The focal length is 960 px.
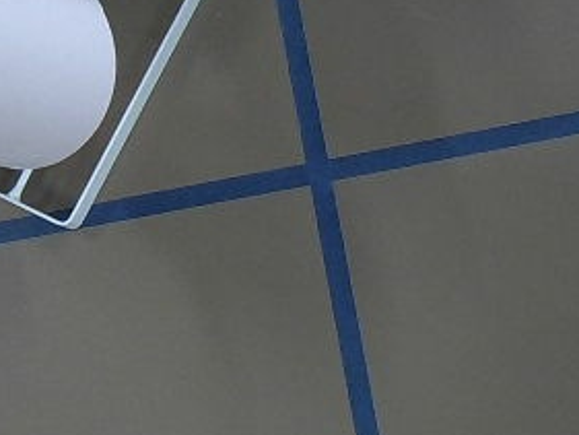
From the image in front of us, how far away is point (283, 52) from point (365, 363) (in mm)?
144

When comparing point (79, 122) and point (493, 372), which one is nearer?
point (79, 122)

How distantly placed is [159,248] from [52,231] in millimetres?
49

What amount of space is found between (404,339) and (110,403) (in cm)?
13.3

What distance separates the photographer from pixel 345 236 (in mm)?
424

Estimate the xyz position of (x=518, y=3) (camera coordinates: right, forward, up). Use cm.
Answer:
(10.2, 43.1, 9.5)

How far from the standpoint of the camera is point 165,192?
1.425 ft

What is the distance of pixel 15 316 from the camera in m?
0.433

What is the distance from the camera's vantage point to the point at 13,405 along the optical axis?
42.8 centimetres

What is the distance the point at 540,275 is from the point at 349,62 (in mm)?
127

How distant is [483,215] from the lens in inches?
16.53

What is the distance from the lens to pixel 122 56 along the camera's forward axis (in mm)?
442

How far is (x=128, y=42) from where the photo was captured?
443mm

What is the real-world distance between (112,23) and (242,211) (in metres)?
0.105

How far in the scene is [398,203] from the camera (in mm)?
424

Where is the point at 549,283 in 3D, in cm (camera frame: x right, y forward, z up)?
(11.3, 41.3, -2.9)

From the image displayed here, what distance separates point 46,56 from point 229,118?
0.133 m

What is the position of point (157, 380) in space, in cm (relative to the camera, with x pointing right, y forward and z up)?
(-5.8, 42.3, -7.2)

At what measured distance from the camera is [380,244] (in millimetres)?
422
